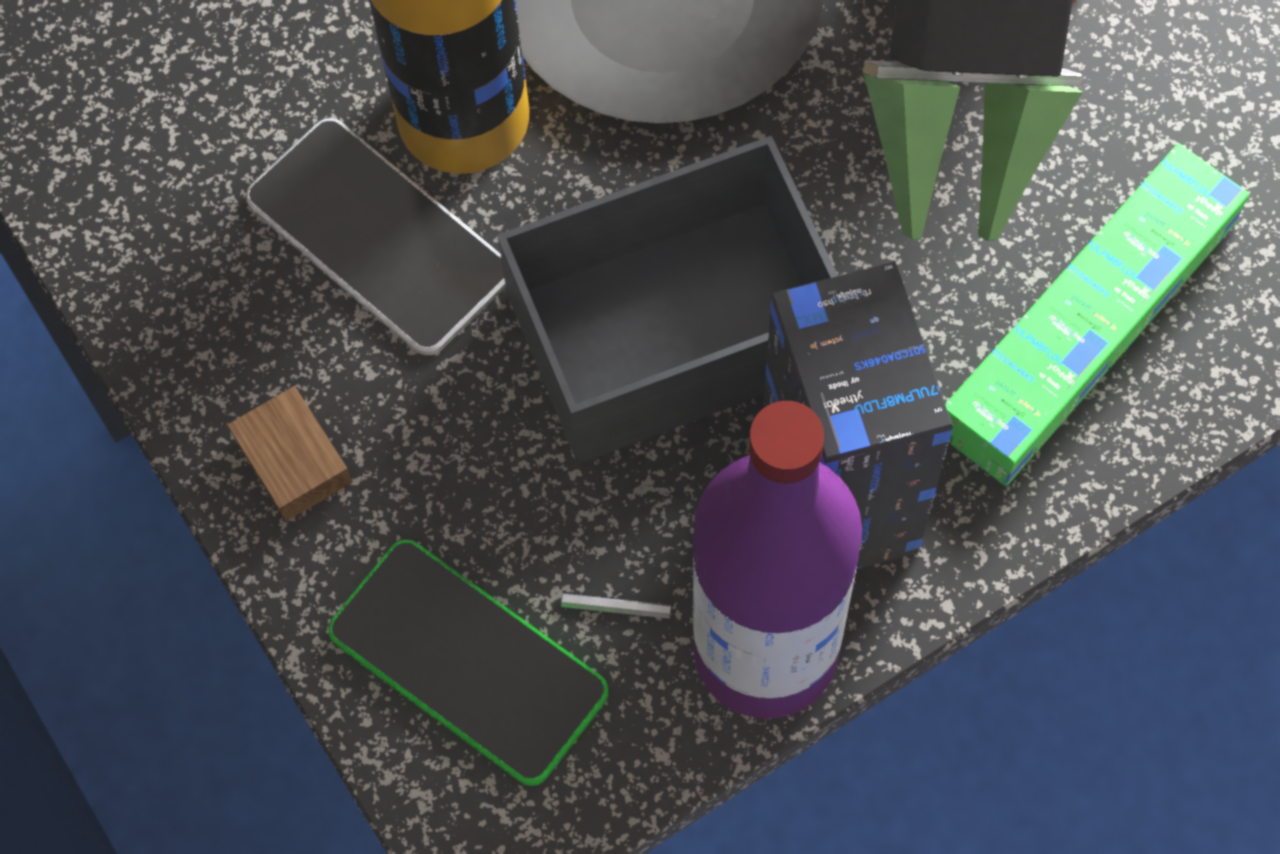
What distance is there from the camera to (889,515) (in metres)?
1.20

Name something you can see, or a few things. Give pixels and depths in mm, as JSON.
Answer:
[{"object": "box", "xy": [1092, 313], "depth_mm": 1285}]

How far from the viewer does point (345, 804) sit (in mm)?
2167

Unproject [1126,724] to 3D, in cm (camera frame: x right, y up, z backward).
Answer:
(44.2, -27.0, -218.1)

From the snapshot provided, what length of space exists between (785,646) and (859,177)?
13.53 inches

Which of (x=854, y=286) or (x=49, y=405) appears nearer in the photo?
(x=854, y=286)

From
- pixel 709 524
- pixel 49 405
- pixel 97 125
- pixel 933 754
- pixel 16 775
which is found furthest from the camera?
pixel 49 405

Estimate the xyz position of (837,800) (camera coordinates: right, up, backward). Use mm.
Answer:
(178, -336, -2160)

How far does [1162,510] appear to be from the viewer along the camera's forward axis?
50.65 inches

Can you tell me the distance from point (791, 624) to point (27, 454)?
137.7cm

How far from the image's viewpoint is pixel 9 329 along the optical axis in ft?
7.71

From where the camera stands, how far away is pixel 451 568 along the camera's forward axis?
1.27 m

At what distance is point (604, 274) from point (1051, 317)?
0.25 meters

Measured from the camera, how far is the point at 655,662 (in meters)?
1.25

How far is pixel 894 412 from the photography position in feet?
3.64

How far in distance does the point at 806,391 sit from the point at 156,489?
129.1cm

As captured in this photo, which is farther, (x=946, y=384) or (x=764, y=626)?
(x=946, y=384)

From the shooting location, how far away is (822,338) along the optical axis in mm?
1124
